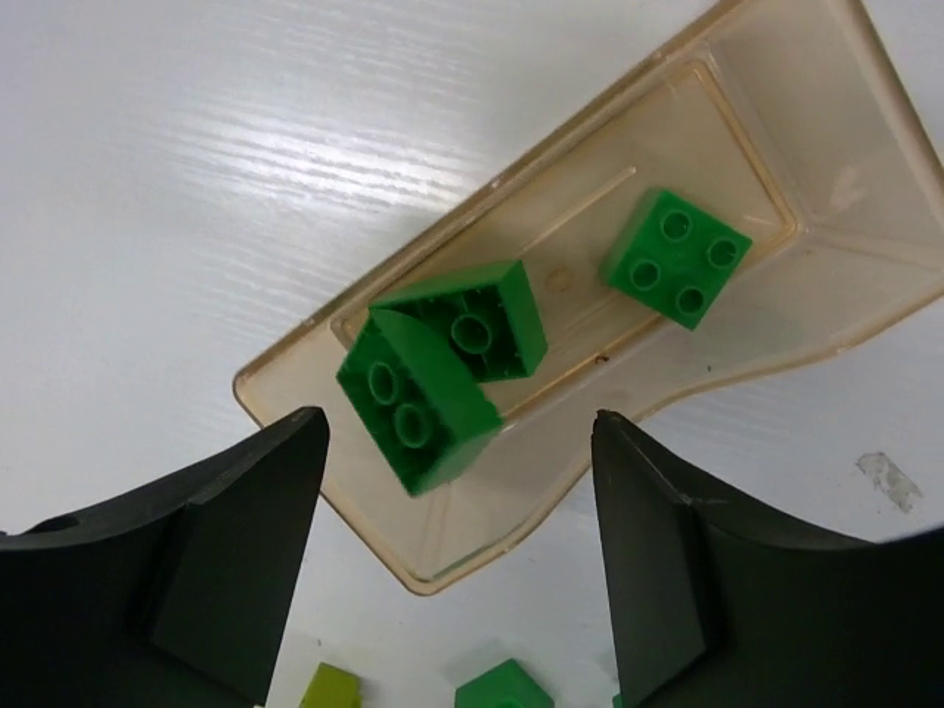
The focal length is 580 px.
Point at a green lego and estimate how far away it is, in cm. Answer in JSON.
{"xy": [673, 257], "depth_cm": 17.0}
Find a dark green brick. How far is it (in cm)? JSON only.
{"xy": [421, 404], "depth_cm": 15.0}
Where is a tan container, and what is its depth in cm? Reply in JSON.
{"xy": [772, 114], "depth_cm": 17.6}
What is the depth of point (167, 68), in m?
0.183
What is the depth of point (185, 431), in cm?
22.3
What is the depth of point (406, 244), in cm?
19.5
